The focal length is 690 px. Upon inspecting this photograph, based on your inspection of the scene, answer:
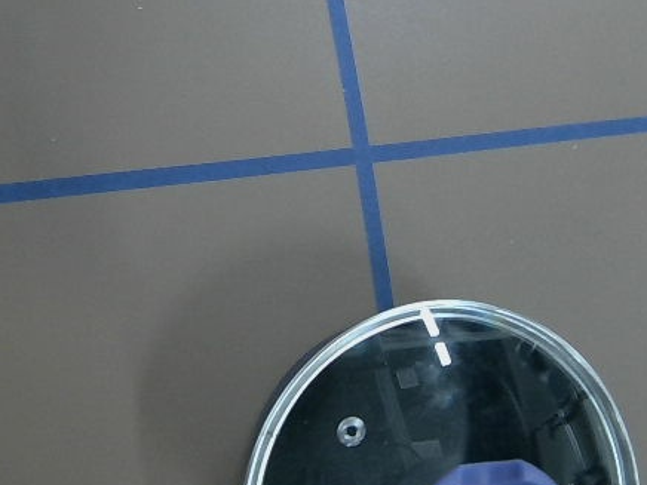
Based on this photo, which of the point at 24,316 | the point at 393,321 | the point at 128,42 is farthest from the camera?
the point at 128,42

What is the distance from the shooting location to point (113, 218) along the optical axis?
0.369 m

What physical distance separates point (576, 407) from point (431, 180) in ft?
0.485

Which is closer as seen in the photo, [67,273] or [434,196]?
[67,273]

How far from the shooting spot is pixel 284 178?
386mm

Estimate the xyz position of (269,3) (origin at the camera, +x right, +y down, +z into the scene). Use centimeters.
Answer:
(-3.1, -13.8, 39.5)

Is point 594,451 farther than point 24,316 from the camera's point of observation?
No

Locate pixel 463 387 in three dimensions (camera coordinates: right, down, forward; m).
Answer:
(0.077, 0.080, 0.380)

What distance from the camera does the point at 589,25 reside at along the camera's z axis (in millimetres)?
428

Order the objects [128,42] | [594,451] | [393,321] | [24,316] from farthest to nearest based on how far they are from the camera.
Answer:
[128,42] > [24,316] > [594,451] > [393,321]

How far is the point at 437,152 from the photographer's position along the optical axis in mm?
402

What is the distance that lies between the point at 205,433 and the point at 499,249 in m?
0.194

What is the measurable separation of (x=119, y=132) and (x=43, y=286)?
9.0 cm

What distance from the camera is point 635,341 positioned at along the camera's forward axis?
1.343 ft

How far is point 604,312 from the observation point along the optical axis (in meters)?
0.408

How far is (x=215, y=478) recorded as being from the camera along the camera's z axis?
0.362 meters

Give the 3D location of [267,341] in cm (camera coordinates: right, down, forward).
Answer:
(-3.0, 5.4, 37.5)

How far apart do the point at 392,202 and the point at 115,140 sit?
157 mm

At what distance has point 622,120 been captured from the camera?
424 mm

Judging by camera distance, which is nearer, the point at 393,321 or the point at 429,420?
the point at 393,321

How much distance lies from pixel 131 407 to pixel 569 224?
10.60 inches

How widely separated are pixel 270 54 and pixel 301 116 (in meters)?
0.040

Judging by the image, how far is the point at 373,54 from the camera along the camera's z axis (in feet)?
1.319
